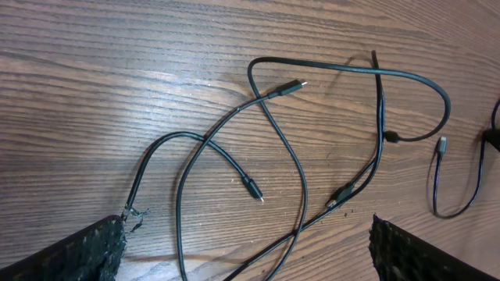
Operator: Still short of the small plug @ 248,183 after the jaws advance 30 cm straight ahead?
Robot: no
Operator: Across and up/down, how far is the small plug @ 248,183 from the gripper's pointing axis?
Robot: 0.1 cm left and 8.0 cm down
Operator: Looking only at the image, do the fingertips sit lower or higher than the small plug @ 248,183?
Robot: lower
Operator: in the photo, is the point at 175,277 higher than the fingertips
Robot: no
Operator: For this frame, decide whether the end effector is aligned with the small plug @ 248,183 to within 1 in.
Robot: no
